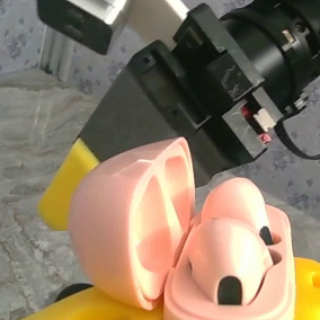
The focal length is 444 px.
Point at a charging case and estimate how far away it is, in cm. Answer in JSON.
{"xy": [226, 314], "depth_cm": 6.0}
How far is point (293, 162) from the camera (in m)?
0.755
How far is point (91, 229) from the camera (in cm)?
6.3
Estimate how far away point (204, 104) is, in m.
0.195
